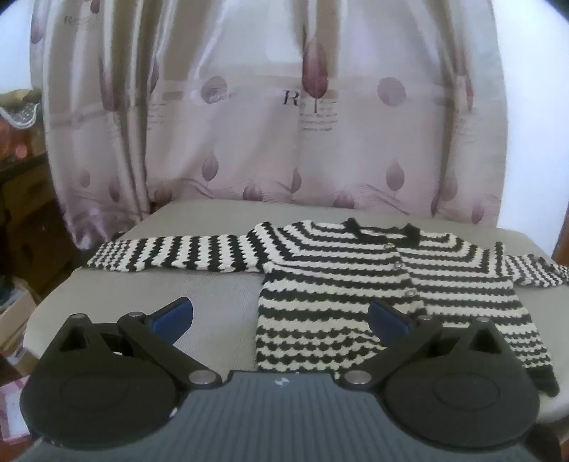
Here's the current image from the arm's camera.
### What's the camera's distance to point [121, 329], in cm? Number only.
8.0

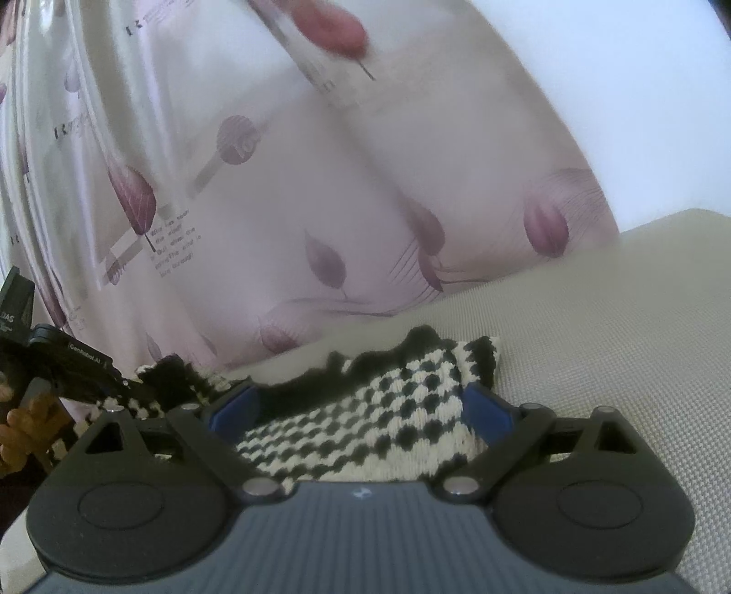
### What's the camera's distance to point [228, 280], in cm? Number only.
51.3

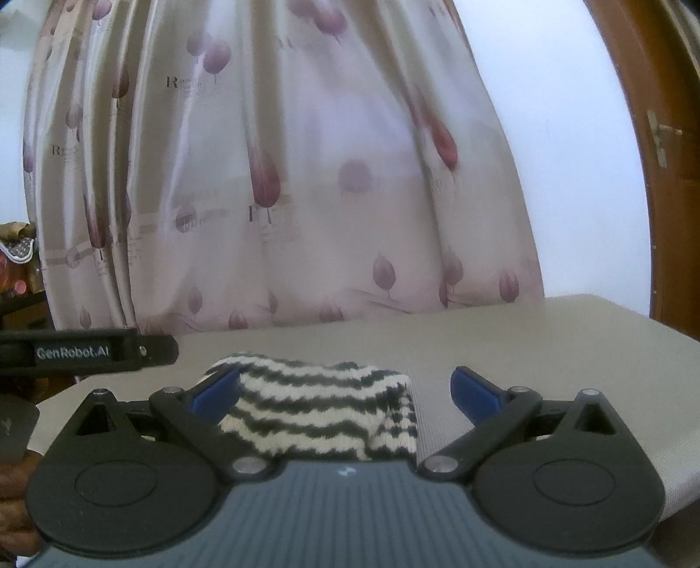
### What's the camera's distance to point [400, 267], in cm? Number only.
74.8

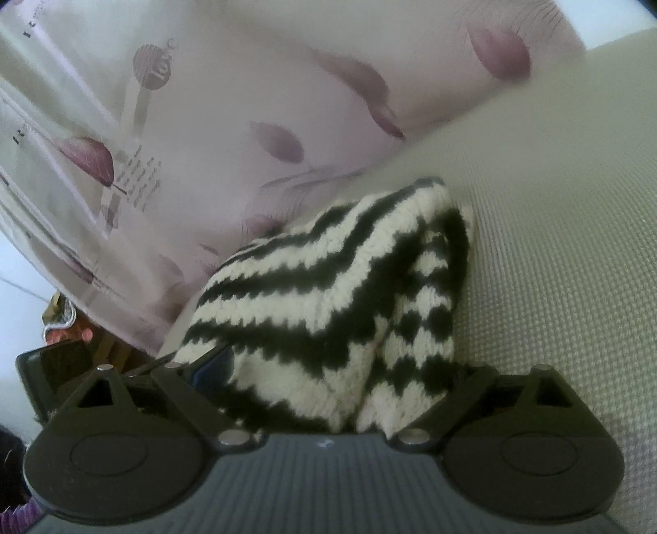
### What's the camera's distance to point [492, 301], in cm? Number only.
13.8

